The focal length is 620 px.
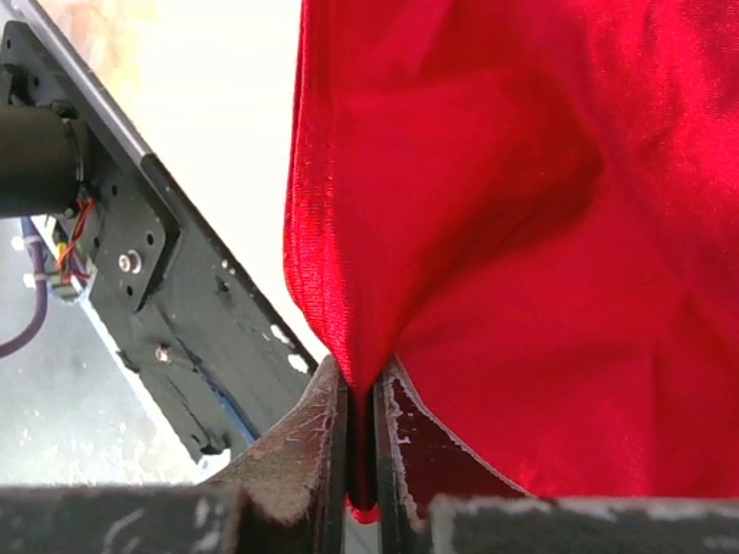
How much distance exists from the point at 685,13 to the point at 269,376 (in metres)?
0.23

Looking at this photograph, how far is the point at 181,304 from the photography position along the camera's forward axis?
0.34m

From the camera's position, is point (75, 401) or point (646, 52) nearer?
point (646, 52)

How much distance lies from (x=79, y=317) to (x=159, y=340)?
3.66 inches

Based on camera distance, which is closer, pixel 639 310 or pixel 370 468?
pixel 370 468

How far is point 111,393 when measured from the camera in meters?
0.40

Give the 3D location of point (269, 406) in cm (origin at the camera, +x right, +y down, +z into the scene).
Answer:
(-5.0, 6.4, 30.8)

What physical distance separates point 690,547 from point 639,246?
0.16 m

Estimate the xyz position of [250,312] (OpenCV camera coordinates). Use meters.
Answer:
(-0.058, 0.017, 0.305)

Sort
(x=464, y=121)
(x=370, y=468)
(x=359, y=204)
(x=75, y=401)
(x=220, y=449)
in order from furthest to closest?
1. (x=75, y=401)
2. (x=220, y=449)
3. (x=464, y=121)
4. (x=359, y=204)
5. (x=370, y=468)

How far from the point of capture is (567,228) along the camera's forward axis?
0.602ft

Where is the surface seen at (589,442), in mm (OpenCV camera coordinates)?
(62, 47, 173)

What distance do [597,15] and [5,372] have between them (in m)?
0.51

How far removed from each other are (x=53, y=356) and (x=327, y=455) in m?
0.42

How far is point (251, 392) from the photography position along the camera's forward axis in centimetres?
31.3

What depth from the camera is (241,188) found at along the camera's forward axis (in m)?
0.29

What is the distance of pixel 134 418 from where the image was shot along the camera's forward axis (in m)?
0.39

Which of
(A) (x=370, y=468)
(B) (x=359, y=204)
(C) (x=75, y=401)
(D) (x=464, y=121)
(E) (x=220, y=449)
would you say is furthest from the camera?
(C) (x=75, y=401)

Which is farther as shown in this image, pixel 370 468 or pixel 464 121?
pixel 464 121

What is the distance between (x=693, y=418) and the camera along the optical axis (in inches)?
6.77

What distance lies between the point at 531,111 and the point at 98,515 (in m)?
0.17

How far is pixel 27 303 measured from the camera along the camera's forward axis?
17.98 inches

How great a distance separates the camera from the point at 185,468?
0.36 metres
